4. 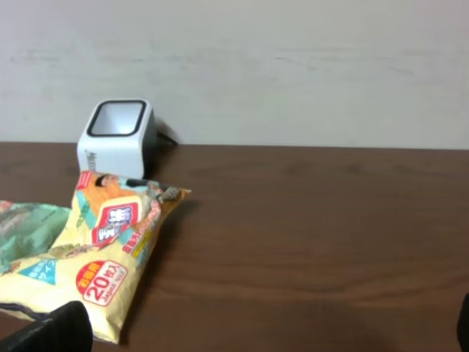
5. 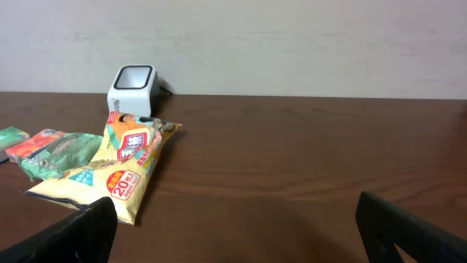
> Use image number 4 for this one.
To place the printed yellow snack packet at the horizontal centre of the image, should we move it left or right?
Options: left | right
right
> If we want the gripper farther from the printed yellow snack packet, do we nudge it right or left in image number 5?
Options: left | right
right
